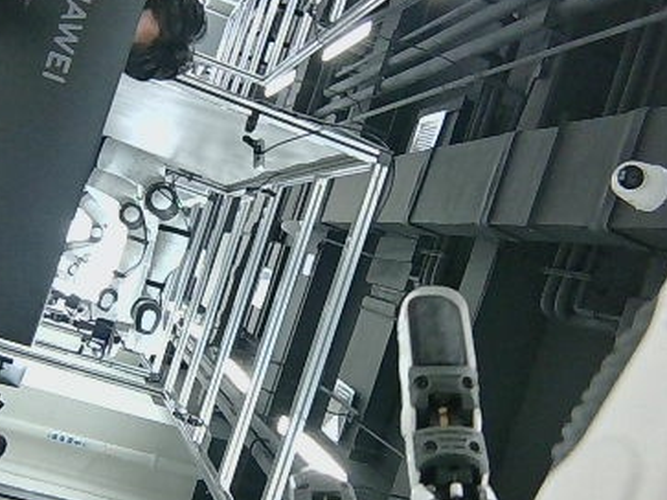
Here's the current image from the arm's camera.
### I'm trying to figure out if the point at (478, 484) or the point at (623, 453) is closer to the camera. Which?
The point at (623, 453).

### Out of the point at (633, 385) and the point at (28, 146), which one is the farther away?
The point at (28, 146).

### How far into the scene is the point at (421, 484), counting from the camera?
Around 19.0 cm.

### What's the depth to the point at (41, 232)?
Around 69.8 cm.

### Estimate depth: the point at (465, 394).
Around 20.2 cm.

